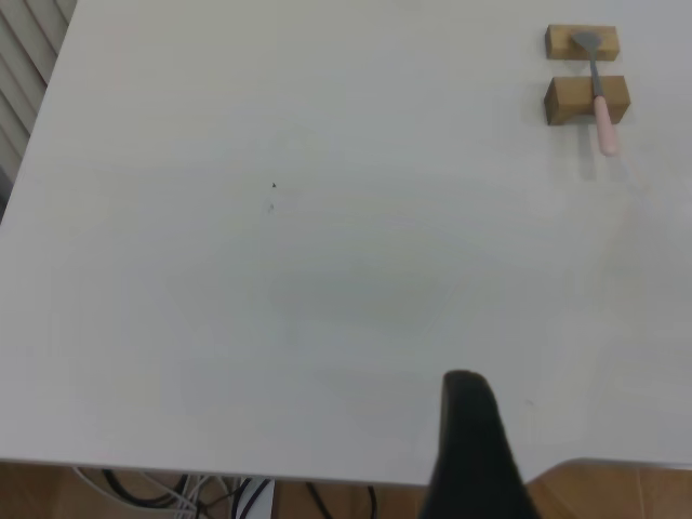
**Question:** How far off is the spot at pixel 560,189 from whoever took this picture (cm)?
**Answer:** 54.2 cm from the camera.

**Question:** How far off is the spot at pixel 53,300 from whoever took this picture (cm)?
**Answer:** 50.7 cm from the camera.

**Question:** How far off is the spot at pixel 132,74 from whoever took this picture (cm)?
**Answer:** 60.7 cm from the camera.

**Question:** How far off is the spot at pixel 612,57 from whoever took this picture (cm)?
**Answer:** 59.6 cm from the camera.

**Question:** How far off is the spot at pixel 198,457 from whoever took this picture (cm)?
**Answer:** 45.4 cm from the camera.

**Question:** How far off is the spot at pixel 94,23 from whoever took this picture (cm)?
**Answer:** 63.6 cm from the camera.

